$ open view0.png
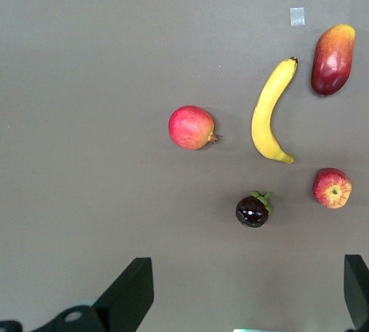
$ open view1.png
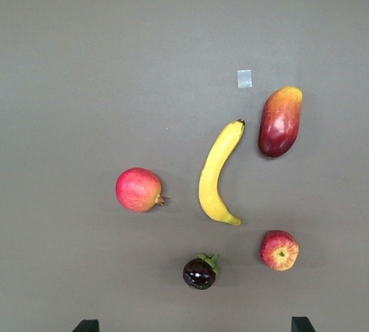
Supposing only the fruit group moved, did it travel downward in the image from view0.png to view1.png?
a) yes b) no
a
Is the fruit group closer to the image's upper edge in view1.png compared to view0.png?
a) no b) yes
a
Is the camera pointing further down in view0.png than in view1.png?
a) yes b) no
a
